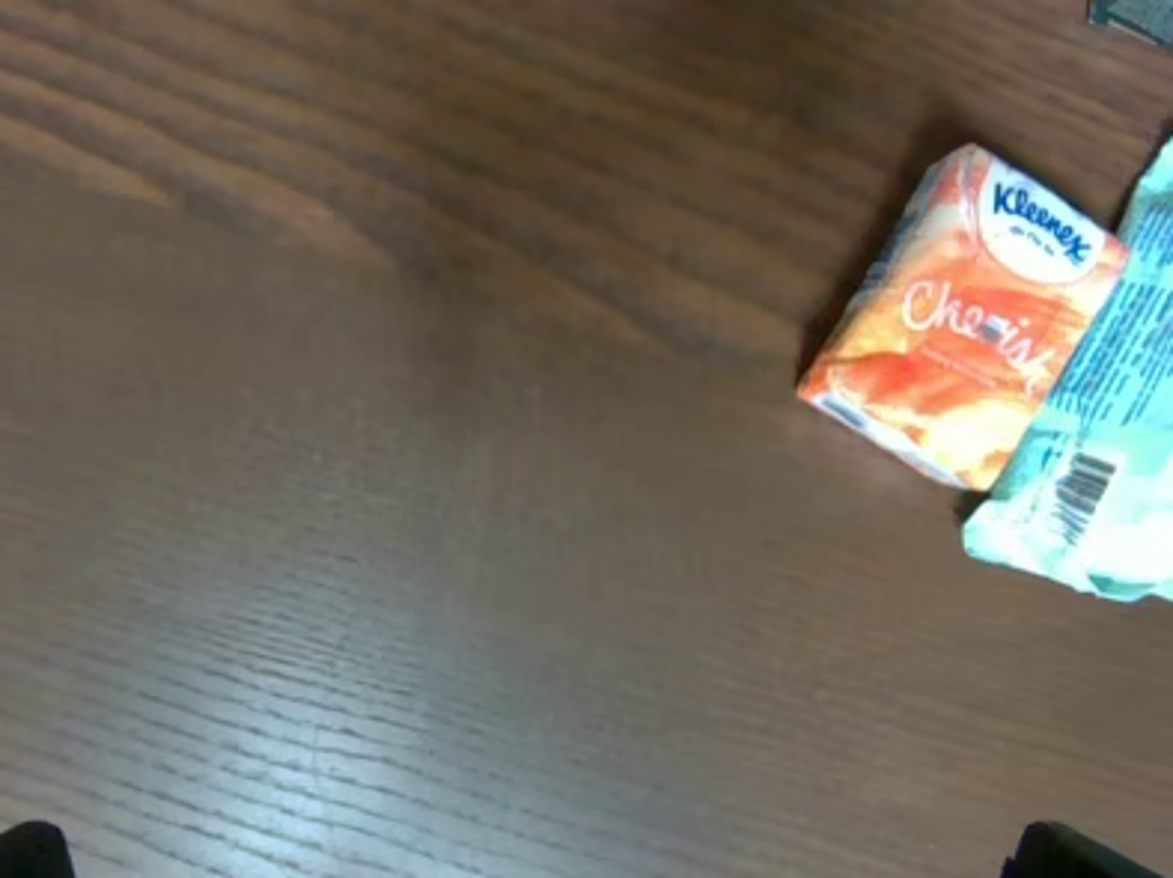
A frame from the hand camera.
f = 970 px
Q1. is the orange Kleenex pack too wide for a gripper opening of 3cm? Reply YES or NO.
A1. YES

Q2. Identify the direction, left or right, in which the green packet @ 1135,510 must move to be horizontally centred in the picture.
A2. left

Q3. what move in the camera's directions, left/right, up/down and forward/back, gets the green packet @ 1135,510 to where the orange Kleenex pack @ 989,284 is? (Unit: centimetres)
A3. left by 4.2, then up by 5.6, then back by 0.8

